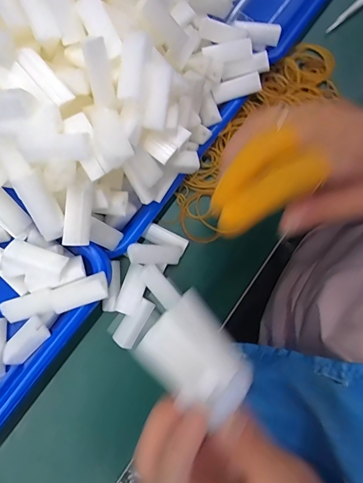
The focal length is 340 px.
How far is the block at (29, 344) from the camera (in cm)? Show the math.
Endpoints: (43, 323), (4, 364)
Physical size ≈ 4.6 cm
Apparent size = √((43 − 4)² + (364 − 323)²) = 57 px
Depth = focal length × physical size / apparent size = 340 × 4.6 / 57 = 27.4 cm
